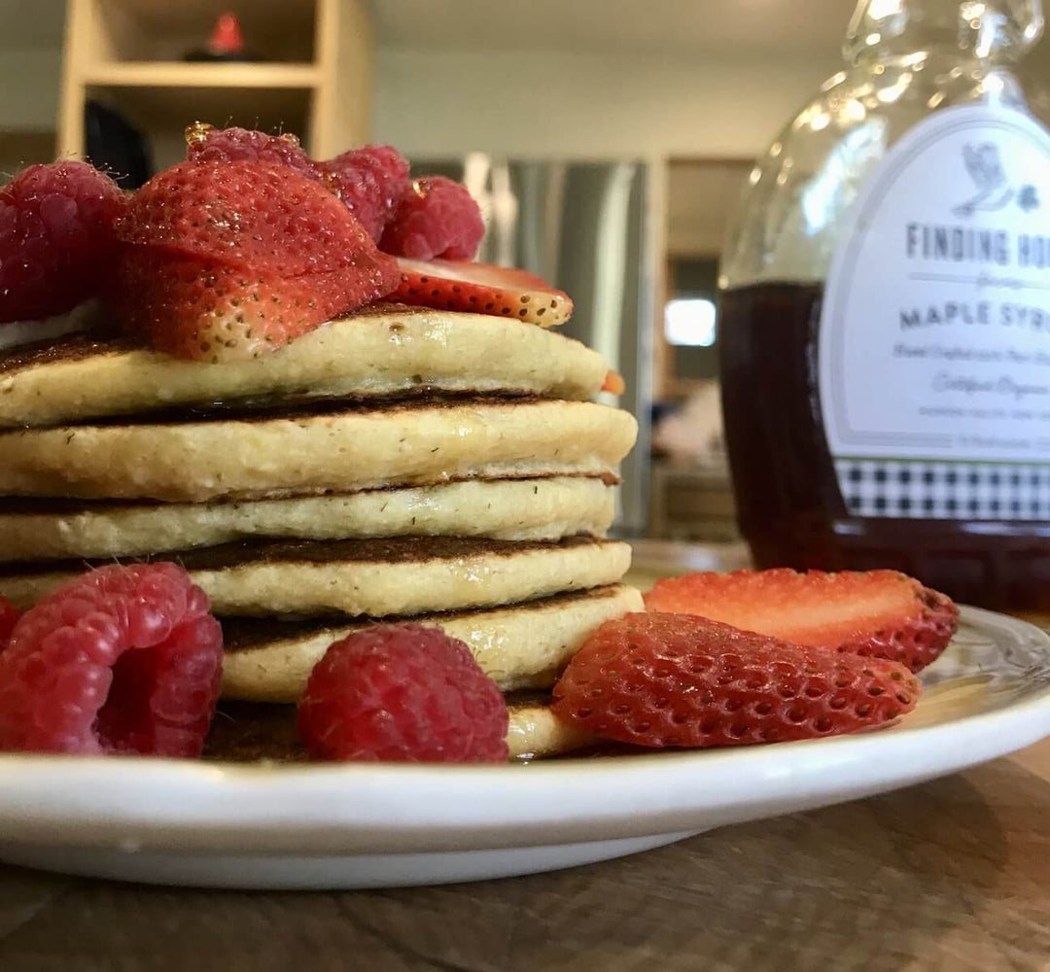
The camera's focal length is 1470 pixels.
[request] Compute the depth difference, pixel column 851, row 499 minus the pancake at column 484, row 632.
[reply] 0.078 meters
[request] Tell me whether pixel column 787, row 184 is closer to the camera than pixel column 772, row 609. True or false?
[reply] False
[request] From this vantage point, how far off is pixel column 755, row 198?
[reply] 0.286 meters
